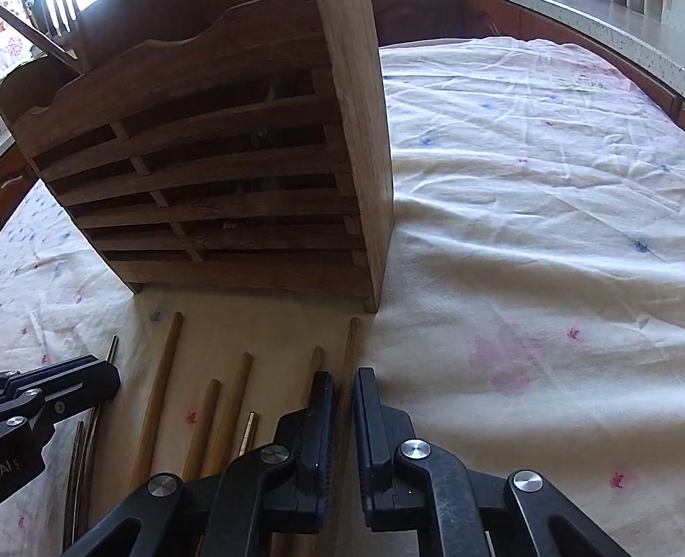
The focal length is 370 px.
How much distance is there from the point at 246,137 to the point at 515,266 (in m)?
0.115

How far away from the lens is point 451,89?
0.855 feet

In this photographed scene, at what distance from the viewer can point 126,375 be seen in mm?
142

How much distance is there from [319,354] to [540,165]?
163 millimetres

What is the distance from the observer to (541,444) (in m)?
0.096

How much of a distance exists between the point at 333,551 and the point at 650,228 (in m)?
0.204

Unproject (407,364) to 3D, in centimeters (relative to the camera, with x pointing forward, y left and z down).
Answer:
(12.5, -2.3, 3.0)

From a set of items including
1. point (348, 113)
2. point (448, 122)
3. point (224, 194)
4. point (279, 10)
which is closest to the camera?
point (279, 10)

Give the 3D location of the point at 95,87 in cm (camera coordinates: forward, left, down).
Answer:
(8.1, 7.5, -5.9)

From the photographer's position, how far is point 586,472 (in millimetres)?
85

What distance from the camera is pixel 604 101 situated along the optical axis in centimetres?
23.0

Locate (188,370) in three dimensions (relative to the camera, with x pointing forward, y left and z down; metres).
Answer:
(0.139, 0.064, 0.038)

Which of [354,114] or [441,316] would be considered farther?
[441,316]

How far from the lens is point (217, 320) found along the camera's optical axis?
0.152 metres

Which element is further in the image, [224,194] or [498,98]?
[498,98]

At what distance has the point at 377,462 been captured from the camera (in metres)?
0.071

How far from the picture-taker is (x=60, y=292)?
0.193 m

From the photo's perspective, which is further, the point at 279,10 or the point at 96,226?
the point at 96,226

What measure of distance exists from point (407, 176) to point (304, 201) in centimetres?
10.1

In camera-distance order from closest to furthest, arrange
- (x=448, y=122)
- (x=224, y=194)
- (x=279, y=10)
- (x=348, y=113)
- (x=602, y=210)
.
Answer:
(x=279, y=10) < (x=348, y=113) < (x=224, y=194) < (x=602, y=210) < (x=448, y=122)

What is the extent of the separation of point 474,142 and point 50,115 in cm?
22.1

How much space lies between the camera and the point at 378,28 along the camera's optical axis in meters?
0.957

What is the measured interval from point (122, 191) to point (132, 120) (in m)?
0.035
